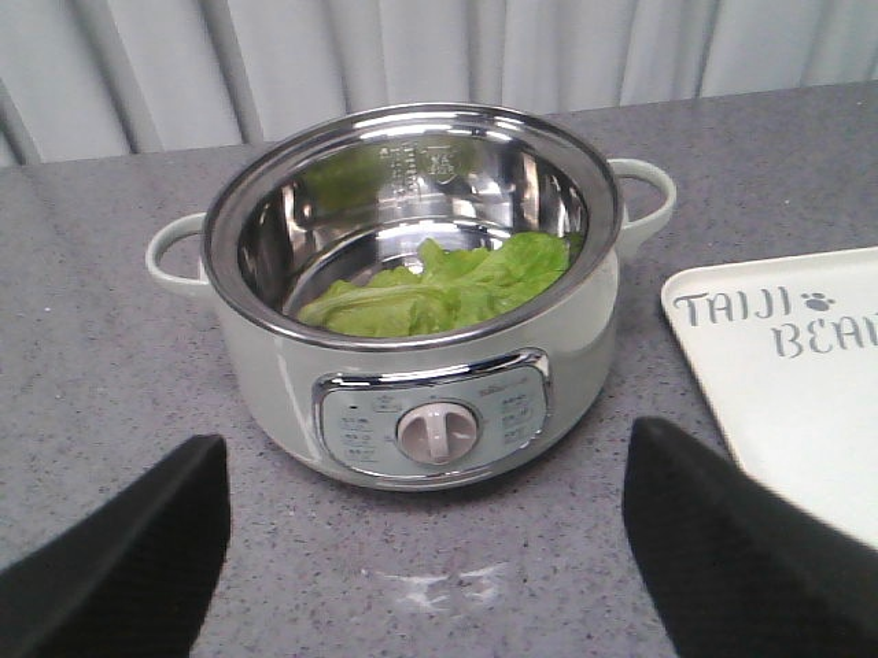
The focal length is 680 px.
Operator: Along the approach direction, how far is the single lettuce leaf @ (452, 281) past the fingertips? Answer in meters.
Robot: 0.297 m
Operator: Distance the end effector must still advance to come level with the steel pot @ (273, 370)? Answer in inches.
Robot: 8.0 in
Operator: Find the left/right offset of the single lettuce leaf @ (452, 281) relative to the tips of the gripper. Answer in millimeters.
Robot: 22 mm to the right
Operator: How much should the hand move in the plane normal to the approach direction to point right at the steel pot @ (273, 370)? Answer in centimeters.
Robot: 7.2 cm to the left, then 8.5 cm down
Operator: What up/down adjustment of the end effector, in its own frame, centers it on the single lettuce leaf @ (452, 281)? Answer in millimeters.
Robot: 73 mm down
